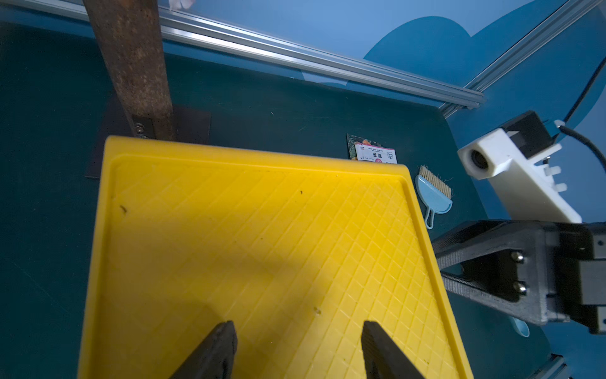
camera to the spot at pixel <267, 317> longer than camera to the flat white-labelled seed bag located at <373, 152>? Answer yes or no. No.
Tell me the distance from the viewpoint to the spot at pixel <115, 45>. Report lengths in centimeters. 18.0 cm.
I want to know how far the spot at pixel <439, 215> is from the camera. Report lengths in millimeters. 507 mm.
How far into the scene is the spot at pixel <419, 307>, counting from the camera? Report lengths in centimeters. 14.5 cm.
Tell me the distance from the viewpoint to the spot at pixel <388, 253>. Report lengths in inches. 5.9 in.
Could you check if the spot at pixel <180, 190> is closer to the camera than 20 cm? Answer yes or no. Yes.
